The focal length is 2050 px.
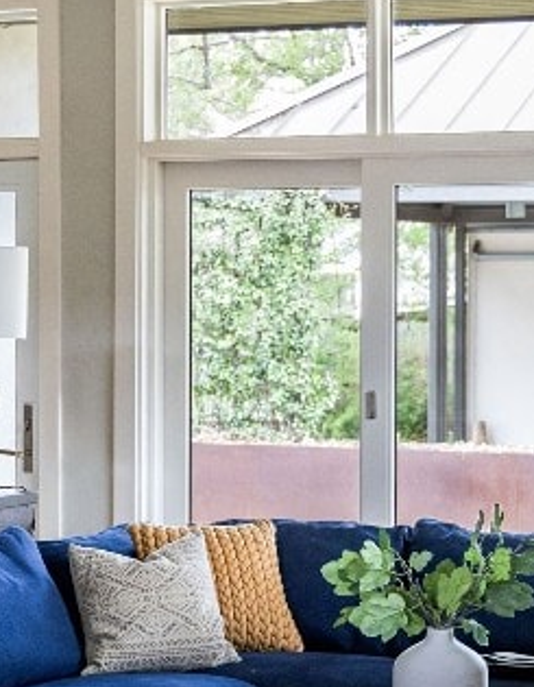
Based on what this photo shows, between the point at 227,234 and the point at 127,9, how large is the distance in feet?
3.08

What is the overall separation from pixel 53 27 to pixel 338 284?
1507 millimetres

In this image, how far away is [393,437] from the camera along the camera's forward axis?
25.0 feet

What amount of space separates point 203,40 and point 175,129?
36cm

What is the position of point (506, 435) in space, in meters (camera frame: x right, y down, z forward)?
(0.87, 0.33, 7.46)

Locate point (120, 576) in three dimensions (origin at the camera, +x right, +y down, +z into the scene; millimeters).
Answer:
(-426, 681, 5986)

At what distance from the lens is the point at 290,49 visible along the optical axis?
25.4 feet

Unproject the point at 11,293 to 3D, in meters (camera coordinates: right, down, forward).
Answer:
(-0.81, -0.16, 6.49)

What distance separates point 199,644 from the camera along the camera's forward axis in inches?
234

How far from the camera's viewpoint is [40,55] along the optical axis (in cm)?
800

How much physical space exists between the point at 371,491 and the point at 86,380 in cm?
121

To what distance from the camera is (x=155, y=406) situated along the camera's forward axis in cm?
797

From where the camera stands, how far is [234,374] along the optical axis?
7.88 m

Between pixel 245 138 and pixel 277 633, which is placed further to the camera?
pixel 245 138

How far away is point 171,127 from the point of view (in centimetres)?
791

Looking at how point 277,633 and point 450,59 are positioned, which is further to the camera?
point 450,59

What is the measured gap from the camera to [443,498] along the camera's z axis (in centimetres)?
756

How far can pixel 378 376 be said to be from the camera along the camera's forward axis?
25.0 ft

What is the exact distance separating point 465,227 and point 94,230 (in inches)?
57.4

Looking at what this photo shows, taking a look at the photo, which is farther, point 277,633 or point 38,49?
point 38,49

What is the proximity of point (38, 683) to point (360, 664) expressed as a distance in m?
0.94
